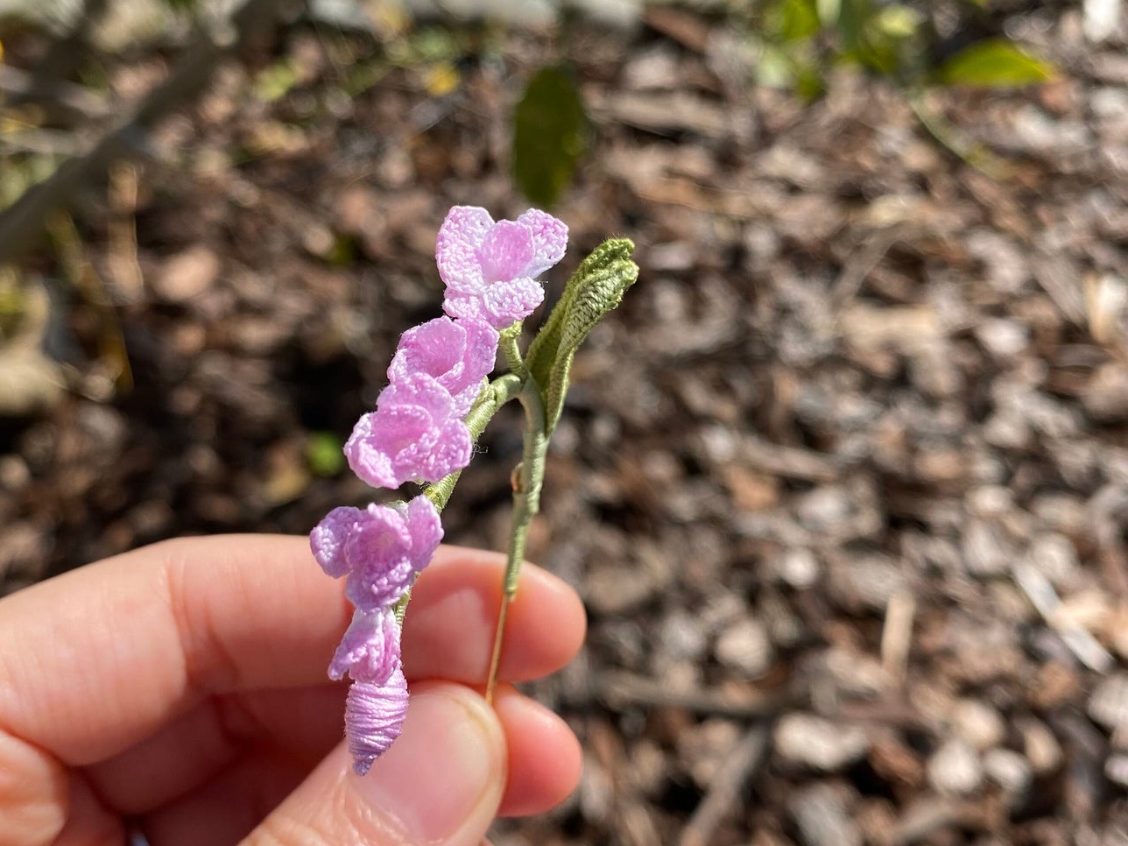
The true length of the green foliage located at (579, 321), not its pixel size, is 22 millimetres.
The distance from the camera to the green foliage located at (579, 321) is 182 millimetres.
